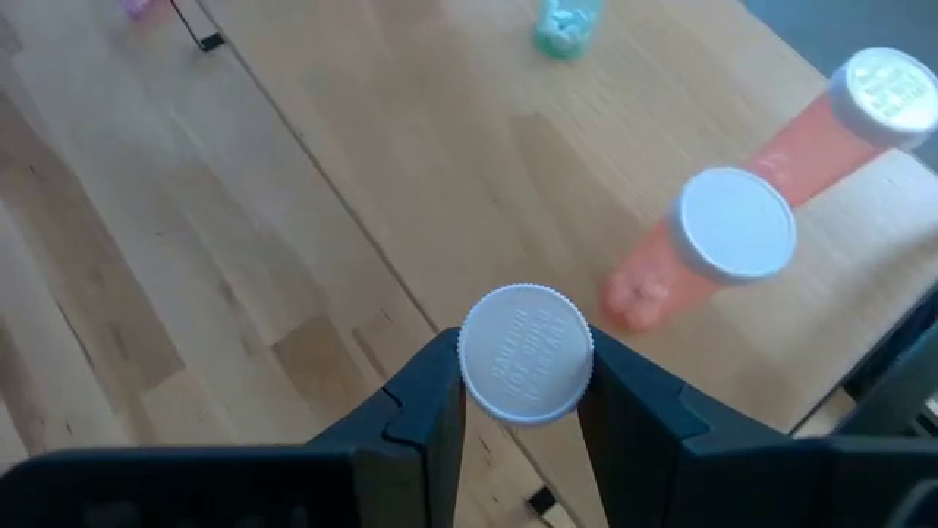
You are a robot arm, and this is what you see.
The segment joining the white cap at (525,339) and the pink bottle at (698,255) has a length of 4.3 centimeters.
